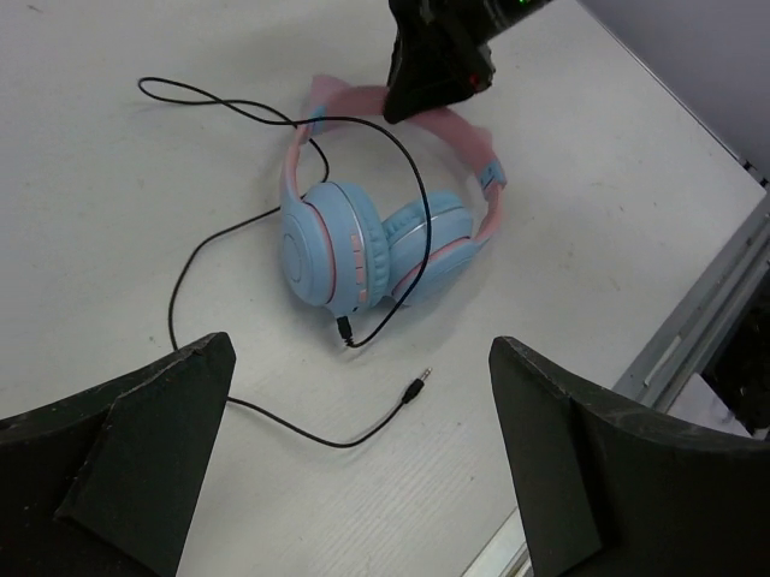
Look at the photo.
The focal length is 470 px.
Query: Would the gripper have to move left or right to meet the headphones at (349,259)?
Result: Left.
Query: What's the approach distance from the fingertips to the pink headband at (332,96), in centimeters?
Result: Approximately 31.5 centimeters.
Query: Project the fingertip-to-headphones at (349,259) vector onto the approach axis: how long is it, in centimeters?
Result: Approximately 11.5 centimeters.
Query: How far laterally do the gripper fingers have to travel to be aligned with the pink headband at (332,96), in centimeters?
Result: Left: 3.5 centimeters.
